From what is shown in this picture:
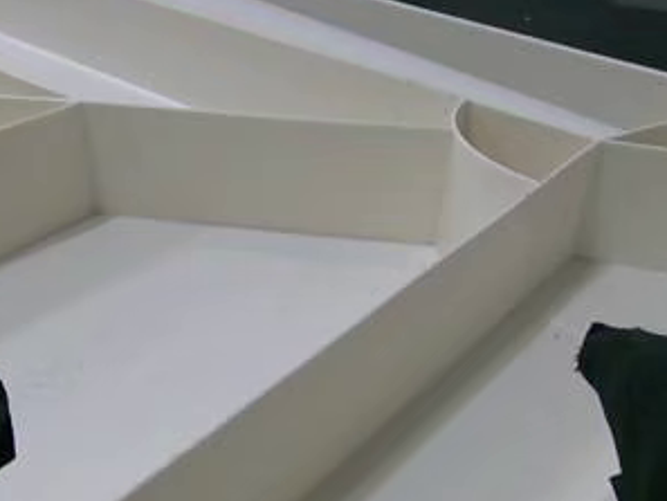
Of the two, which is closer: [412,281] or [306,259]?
[412,281]

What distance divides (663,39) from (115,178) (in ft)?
0.958

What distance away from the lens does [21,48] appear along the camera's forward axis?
38.9 cm

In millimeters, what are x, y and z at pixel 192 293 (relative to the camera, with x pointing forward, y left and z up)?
(251, 39, -12)

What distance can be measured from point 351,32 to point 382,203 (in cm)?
8.8

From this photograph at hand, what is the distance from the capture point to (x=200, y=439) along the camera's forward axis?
0.156 meters

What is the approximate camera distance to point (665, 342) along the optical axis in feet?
0.316

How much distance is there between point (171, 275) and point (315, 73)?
0.102 metres

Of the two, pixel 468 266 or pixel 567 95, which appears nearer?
pixel 468 266

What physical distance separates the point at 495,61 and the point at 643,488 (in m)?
0.242

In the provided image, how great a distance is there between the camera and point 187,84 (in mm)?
347

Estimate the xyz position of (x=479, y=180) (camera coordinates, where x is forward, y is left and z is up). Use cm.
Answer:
(25.9, -4.0, 1.9)

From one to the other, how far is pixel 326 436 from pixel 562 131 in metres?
0.123

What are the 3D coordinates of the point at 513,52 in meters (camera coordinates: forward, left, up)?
(0.316, -0.059, 0.065)

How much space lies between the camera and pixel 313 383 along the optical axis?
18.0 centimetres

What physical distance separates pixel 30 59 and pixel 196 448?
26.9cm

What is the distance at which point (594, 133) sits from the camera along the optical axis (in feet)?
0.930

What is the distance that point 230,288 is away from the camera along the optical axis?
0.832 ft

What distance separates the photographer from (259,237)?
10.82 inches

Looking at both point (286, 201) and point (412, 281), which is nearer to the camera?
point (412, 281)

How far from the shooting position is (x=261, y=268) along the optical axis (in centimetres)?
26.2
